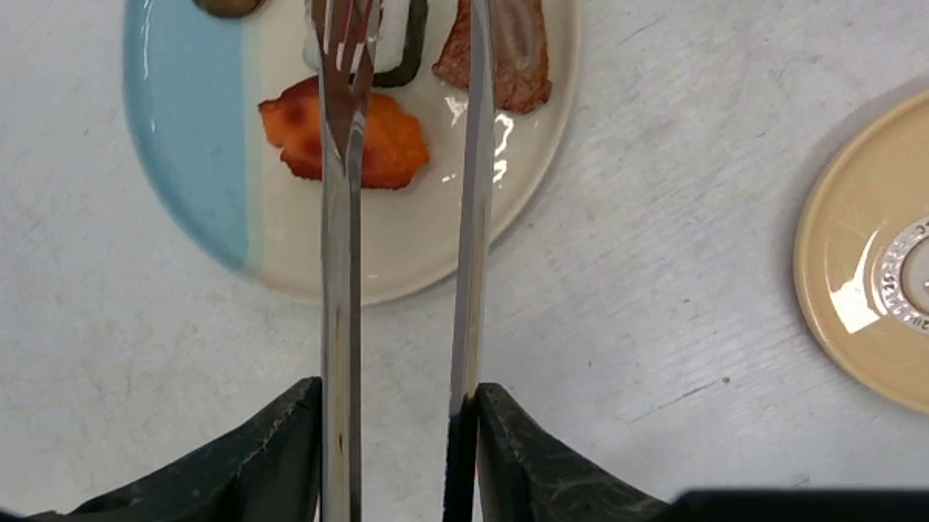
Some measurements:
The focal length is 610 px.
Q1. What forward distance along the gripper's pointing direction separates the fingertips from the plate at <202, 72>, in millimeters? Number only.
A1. 183

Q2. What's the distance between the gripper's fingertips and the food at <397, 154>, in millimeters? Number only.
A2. 121

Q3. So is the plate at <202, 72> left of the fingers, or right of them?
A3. left

